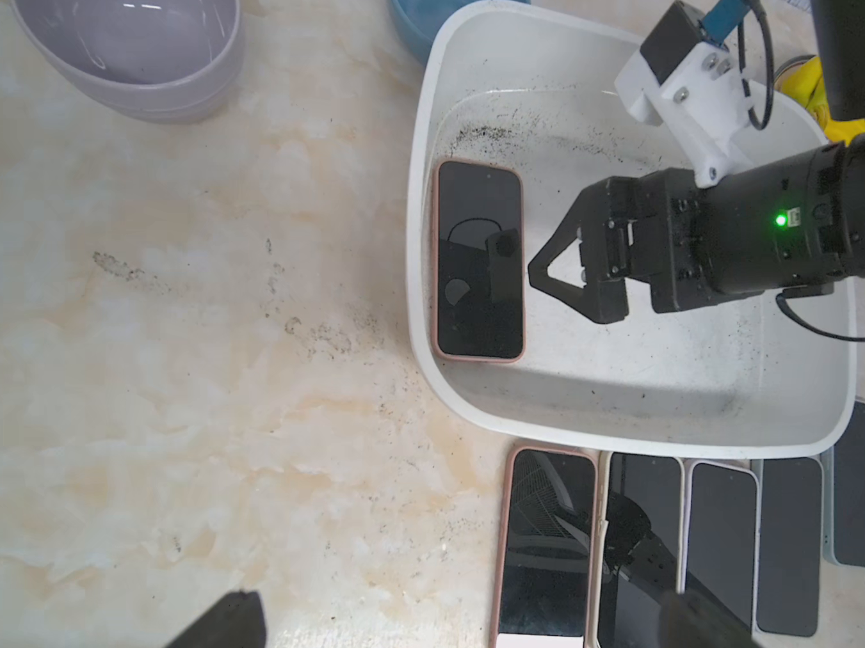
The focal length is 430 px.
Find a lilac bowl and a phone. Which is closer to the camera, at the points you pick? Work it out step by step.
Lilac bowl: at (132, 22), depth ≈ 29.3 cm
Phone: at (478, 192), depth ≈ 33.3 cm
Compare the depths: 29.3 < 33.3
Closer: lilac bowl
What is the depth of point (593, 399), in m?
0.350
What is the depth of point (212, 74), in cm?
24.8
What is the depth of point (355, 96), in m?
0.332
